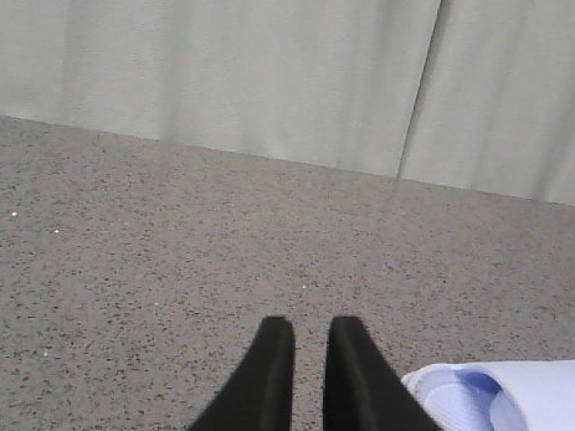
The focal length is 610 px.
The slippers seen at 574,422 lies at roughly 269 mm from the camera.
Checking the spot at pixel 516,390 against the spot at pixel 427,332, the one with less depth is the spot at pixel 516,390.
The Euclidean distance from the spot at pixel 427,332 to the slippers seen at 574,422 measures 138 mm.
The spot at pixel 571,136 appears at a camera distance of 700 mm.
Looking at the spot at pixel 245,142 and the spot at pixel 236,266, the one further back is the spot at pixel 245,142.
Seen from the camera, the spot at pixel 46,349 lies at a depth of 313 mm.
